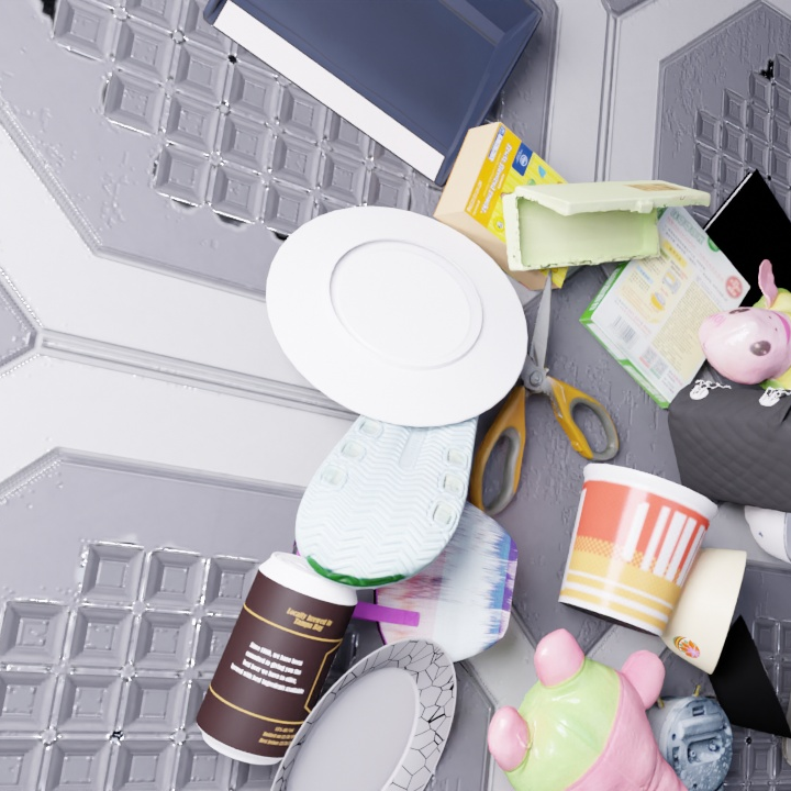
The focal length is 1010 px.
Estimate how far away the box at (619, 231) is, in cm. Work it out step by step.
Opposite edges: (503, 214), (710, 202)
Physical size across the view ≈ 18.4 cm
Size in pixels = √((710 − 503)² + (214 − 202)²) = 207 px
Depth = focal length × physical size ÷ size in pixels = 1010 × 18.4 ÷ 207 = 89.8 cm
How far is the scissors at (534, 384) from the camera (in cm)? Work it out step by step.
Opposite edges: (551, 295), (468, 493)
Physical size across the view ≈ 19.1 cm
Size in pixels = √((551 − 468)² + (493 − 295)²) = 215 px
Depth = focal length × physical size ÷ size in pixels = 1010 × 19.1 ÷ 215 = 89.7 cm
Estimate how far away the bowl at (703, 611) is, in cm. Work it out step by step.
Opposite edges: (730, 549), (689, 663)
Physical size across the view ≈ 11.4 cm
Size in pixels = √((730 − 689)² + (663 − 549)²) = 121 px
Depth = focal length × physical size ÷ size in pixels = 1010 × 11.4 ÷ 121 = 95.2 cm
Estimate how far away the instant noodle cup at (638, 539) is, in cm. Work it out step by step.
Opposite edges: (655, 475), (606, 618)
Physical size across the view ≈ 13.4 cm
Size in pixels = √((655 − 606)² + (618 − 475)²) = 151 px
Depth = focal length × physical size ÷ size in pixels = 1010 × 13.4 ÷ 151 = 89.6 cm
